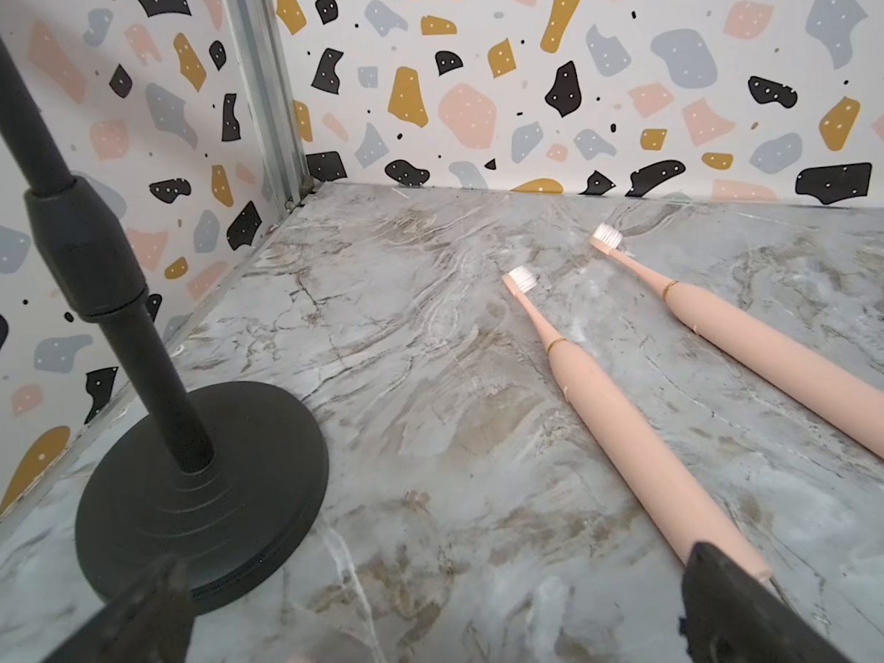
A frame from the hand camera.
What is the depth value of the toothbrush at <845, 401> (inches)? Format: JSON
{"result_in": 9.3}
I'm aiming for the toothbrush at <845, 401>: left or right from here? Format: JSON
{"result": "right"}
